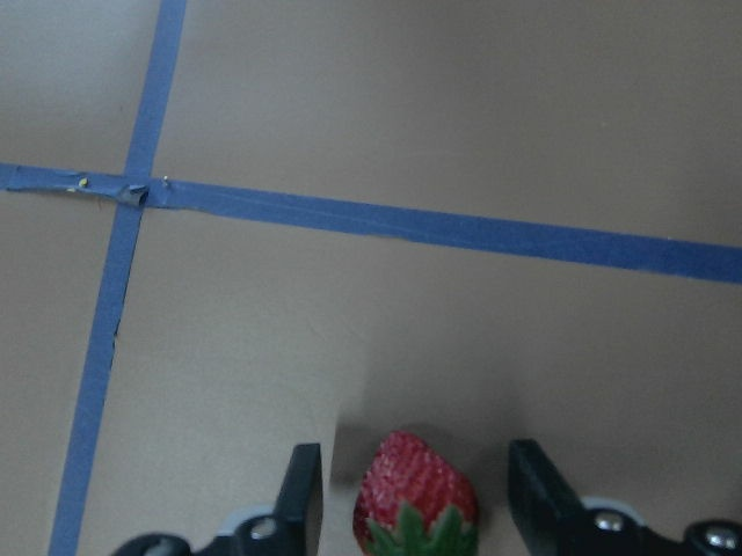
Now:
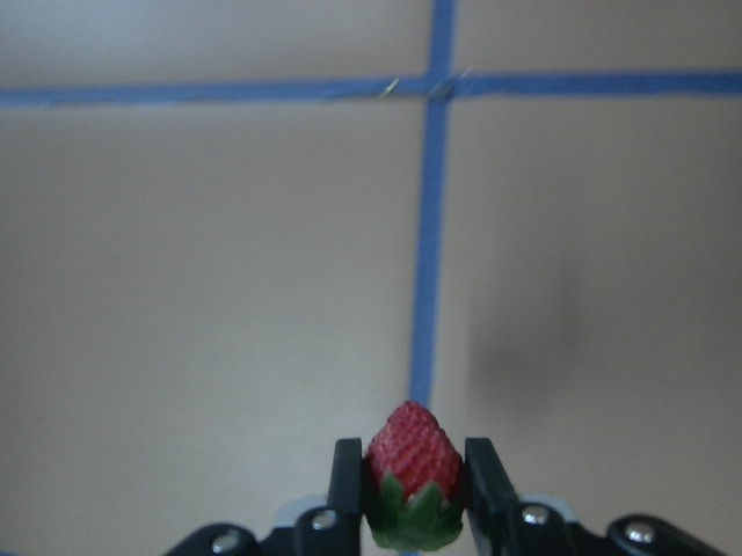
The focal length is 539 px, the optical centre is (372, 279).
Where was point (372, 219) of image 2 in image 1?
[41, 341]
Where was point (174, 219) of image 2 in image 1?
out of view
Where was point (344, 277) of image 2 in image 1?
[2, 408]
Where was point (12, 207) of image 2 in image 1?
out of view
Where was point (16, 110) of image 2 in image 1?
out of view
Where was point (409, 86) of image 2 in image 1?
[102, 186]
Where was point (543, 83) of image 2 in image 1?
[242, 202]
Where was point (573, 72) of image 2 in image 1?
[275, 193]
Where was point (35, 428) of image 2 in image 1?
out of view
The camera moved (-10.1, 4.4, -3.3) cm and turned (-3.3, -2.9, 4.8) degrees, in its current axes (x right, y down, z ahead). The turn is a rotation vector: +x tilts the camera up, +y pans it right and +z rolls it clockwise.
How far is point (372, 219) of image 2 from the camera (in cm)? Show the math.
Same point in image 1: (41, 341)
Lens distortion: small
With the camera's turn undone = (41, 341) rotated by (3.3, 2.9, -4.8) degrees = (84, 334)
Disparity in x = 84 − 372 = -288 px
Pixels from centre = 84 − 372 = -288 px
Depth = (focal length × move right − pixels from centre × move ahead) / disparity = (539 × (-10.1) − (-288) × (-3.3)) / (-288) = (-5443.9 − 950.4) / (-288) = -6394.3 / (-288) = 22.2 cm
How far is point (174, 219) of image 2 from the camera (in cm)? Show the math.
Same point in image 1: out of view, so can't triangulate
Estimated depth ≈ 24.2 cm
